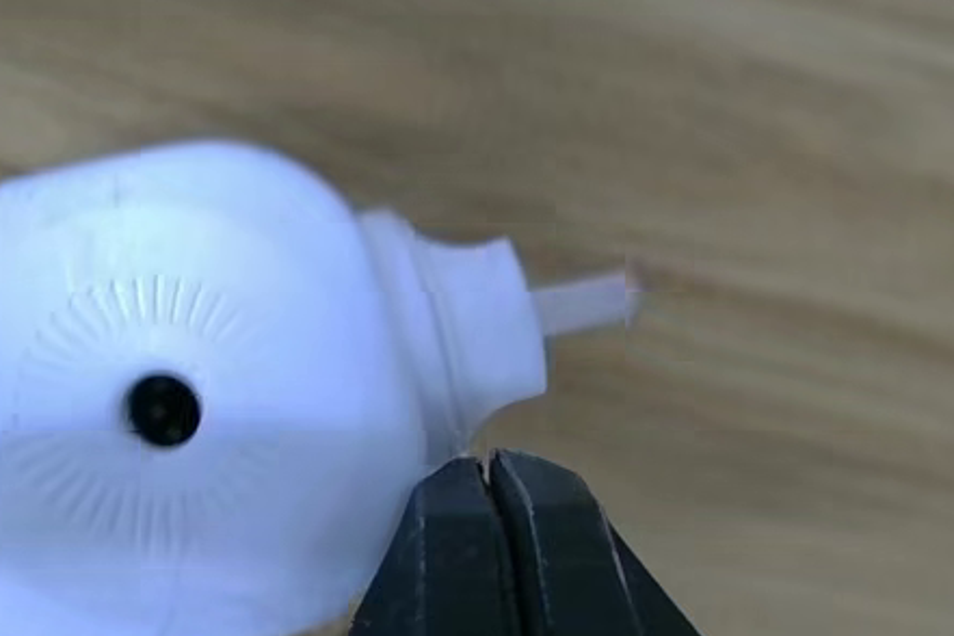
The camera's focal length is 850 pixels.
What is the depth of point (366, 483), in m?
0.095
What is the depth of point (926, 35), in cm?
14.1
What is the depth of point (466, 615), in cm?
6.6
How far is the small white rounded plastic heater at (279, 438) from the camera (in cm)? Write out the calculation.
True span ≈ 5.5 cm
Opposite edges: (206, 144), (325, 621)
Apparent span = √((325 − 206)² + (621 − 144)²) = 492 px
Distance from the camera = focal length × true span ÷ apparent span = 850 × 5.5 ÷ 492 = 9.5 cm
